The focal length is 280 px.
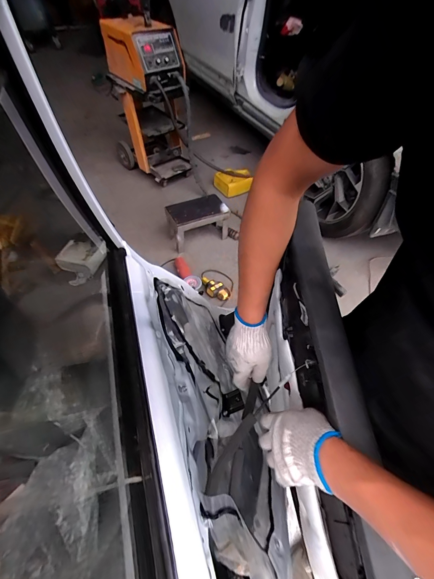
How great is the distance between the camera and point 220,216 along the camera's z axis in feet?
5.217

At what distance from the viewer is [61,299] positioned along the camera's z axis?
1.398 meters

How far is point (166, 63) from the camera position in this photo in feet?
5.254

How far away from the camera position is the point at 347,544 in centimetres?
43.6

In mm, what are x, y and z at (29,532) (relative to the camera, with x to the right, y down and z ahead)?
(-167, 216, 252)

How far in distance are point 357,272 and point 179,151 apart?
1.462 metres

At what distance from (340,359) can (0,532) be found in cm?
39.2

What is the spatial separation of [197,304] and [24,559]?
0.662 metres

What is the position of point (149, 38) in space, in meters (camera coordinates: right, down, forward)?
(-0.364, -1.344, 1.517)

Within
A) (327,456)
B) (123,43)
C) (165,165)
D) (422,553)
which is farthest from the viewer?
(165,165)

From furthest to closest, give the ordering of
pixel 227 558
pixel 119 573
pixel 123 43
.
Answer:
1. pixel 123 43
2. pixel 227 558
3. pixel 119 573

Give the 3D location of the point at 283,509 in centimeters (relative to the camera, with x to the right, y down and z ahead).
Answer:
(14.9, 49.5, 63.8)

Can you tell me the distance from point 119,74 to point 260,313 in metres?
1.858

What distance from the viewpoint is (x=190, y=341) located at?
70.0 centimetres

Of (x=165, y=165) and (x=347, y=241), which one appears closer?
(x=347, y=241)

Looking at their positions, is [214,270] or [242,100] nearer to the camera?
[214,270]

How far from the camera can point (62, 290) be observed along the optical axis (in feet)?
4.618

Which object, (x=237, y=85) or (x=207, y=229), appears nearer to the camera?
(x=207, y=229)

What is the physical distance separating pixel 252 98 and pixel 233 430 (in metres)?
2.347

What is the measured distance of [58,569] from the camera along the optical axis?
249mm

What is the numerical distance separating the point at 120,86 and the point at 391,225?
175.0 centimetres

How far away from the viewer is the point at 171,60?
1.607 metres

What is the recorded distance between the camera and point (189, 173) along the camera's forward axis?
83.95 inches
